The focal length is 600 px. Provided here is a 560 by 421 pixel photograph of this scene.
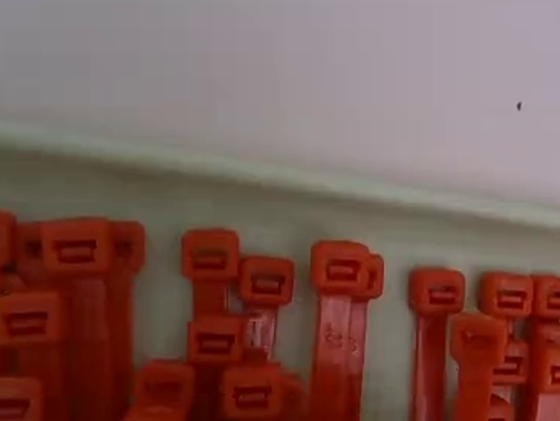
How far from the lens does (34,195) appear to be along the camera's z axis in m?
0.099

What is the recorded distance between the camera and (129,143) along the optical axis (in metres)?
0.108

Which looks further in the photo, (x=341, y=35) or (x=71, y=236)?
(x=341, y=35)

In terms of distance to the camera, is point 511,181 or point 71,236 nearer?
point 71,236

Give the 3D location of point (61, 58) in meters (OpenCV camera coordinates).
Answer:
(-0.036, -0.025, 0.109)

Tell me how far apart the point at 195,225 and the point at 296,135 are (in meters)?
0.025

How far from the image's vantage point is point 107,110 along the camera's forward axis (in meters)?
0.109

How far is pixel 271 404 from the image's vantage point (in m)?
0.094

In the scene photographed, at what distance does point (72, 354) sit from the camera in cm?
9.5

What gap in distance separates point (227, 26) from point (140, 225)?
0.040m

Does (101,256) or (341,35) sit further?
(341,35)

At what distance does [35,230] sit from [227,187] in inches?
1.15

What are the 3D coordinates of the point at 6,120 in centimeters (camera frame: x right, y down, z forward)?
(-4.4, -1.4, 10.7)

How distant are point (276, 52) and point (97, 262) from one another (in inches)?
1.93

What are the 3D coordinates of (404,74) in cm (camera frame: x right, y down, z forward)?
(2.4, -2.6, 11.5)

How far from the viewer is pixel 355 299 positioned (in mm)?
99

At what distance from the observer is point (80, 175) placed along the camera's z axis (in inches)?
3.94

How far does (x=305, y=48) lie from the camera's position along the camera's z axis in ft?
0.373

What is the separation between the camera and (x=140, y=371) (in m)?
0.096

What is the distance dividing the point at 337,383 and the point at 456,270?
0.030 metres

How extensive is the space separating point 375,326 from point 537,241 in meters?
0.035
